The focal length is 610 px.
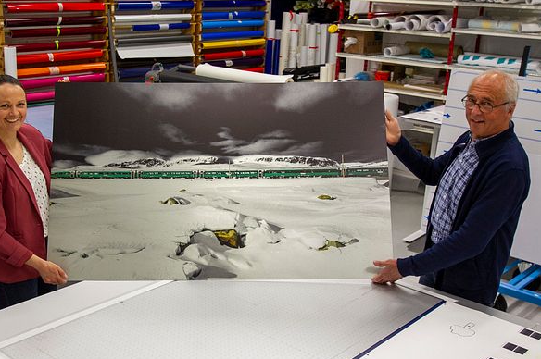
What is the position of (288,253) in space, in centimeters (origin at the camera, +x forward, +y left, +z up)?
(205, -6, -25)

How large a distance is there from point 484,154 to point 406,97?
15.7 ft

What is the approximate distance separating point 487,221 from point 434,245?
0.61 feet

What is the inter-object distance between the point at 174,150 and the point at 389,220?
78 cm

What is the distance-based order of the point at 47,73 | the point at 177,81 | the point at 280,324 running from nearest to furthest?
the point at 280,324 < the point at 177,81 < the point at 47,73

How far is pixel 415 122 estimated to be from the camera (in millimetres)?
5316

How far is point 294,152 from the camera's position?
2.14 metres

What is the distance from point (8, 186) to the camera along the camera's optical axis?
6.87 ft

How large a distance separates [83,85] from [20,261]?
2.11ft

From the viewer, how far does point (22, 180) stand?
6.98ft

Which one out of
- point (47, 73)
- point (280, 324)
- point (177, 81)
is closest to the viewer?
point (280, 324)

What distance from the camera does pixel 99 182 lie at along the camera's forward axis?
2063 mm

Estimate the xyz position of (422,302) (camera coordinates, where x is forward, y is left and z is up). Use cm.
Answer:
(214, -53, -43)

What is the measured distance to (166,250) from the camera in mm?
2020

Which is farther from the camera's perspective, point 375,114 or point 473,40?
point 473,40

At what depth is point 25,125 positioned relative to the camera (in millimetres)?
2308

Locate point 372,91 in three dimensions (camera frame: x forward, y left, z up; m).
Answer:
(2.19, -0.36, 0.31)

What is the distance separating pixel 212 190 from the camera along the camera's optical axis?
209 cm

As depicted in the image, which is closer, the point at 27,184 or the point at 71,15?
the point at 27,184

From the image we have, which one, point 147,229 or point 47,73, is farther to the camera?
point 47,73

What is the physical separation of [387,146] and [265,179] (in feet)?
1.78

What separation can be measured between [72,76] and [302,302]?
455 centimetres

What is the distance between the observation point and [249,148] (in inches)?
83.8
